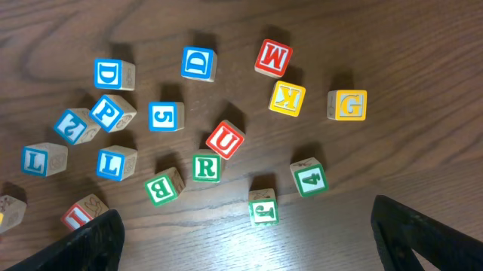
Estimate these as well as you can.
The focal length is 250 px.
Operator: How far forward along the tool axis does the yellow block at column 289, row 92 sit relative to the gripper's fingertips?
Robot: Approximately 169 millimetres.
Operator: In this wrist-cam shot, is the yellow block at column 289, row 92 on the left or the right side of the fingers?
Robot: Right.
